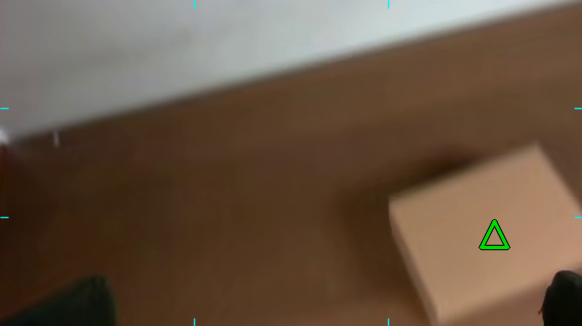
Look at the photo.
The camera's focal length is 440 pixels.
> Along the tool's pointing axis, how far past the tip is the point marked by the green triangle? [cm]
32.2 cm
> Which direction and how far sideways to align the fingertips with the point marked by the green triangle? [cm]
right: 17.9 cm
